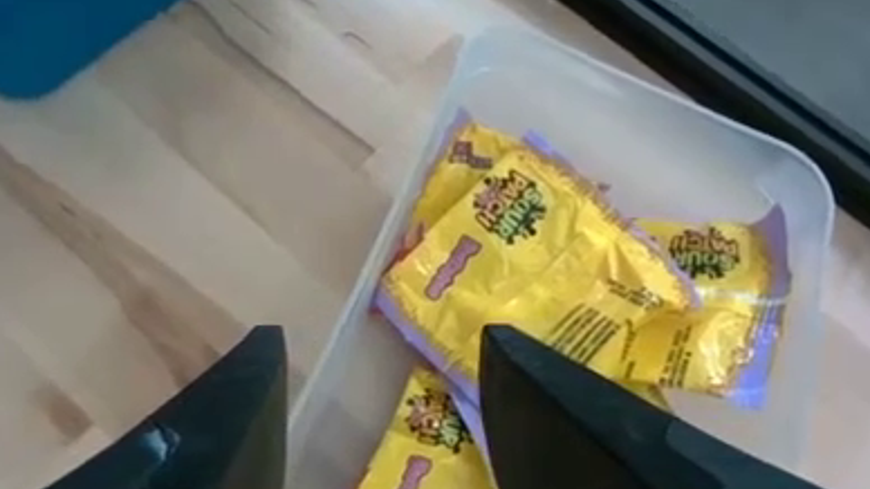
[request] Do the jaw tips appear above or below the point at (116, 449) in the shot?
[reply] Above.
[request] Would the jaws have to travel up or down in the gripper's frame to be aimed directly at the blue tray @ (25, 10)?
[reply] Up.
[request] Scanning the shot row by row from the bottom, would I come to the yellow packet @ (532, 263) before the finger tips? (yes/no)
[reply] No.
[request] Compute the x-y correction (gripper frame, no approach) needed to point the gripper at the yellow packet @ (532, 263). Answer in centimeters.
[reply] Right: 5.5 centimeters, down: 3.7 centimeters.
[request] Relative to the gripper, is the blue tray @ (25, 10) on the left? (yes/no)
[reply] Yes.
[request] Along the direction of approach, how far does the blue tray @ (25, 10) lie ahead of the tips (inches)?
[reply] Around 5.9 inches.
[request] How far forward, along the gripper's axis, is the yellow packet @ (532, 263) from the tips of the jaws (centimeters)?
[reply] Around 12.8 centimeters.
